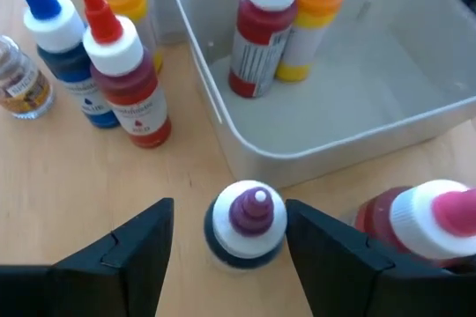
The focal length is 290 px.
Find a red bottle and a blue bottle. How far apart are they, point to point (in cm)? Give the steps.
Red bottle: pixel (264, 20), depth ≈ 16.5 cm
Blue bottle: pixel (53, 21), depth ≈ 14.5 cm
Offset across the image ≈ 11.3 cm
Depth offset = 16.5 - 14.5 = 2.0 cm
Distance = √(offset across the image² + depth offset²) = √(11.3² + 2.0²) = 11.5 cm
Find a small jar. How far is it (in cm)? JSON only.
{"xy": [6, 74], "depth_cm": 19.6}
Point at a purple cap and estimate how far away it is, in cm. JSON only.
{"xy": [250, 212], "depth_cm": 9.1}
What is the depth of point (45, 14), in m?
0.14
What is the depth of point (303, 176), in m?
0.18
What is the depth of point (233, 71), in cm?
21.9
